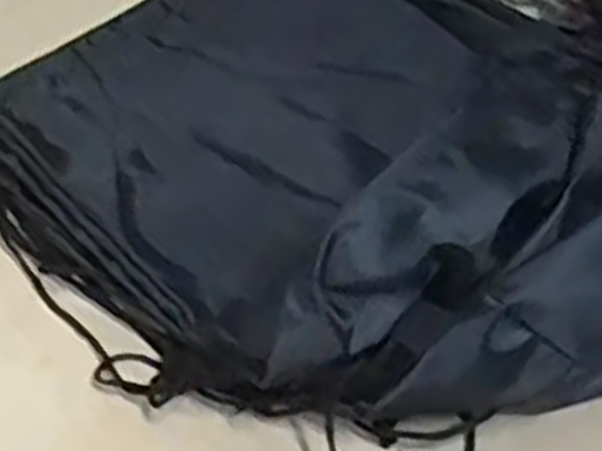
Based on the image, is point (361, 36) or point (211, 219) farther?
point (361, 36)

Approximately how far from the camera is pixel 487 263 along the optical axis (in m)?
0.505

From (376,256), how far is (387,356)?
48 mm

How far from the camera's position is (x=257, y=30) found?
71.2 cm

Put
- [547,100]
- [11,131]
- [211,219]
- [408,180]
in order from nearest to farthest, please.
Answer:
[408,180], [547,100], [211,219], [11,131]

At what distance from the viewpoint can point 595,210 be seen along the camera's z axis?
480mm

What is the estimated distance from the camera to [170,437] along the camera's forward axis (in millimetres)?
516

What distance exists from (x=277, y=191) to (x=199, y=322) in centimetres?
10.8

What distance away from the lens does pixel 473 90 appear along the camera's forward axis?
62.6 cm

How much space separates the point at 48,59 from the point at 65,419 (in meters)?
0.281

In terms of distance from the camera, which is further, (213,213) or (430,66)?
(430,66)

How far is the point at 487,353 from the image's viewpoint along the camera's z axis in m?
0.472

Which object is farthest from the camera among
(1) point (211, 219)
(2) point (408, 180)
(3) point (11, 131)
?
(3) point (11, 131)

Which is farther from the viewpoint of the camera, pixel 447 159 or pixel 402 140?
pixel 402 140

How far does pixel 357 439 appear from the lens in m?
0.499

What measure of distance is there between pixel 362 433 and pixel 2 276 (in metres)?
0.244

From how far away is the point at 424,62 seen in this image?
0.659 meters

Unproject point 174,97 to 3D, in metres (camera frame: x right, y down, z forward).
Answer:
(-0.083, -0.084, 0.675)

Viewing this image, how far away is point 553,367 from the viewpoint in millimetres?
463

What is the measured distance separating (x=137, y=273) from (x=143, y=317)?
0.087 ft

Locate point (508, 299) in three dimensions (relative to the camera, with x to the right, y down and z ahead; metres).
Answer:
(0.096, 0.034, 0.457)

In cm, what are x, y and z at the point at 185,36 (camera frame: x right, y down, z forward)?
(-8.1, -13.2, 72.0)

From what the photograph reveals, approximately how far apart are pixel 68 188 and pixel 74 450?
171 millimetres
